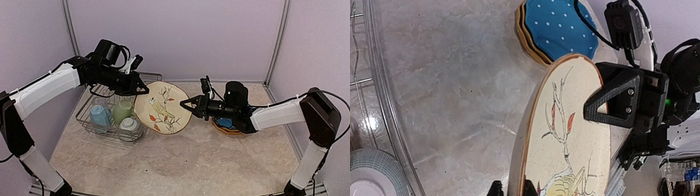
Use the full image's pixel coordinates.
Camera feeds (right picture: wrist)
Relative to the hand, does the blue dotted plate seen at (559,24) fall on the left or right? Right for the blue dotted plate seen at (559,24).
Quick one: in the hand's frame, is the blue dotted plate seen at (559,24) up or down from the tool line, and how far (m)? I'd say 0.008 m up.
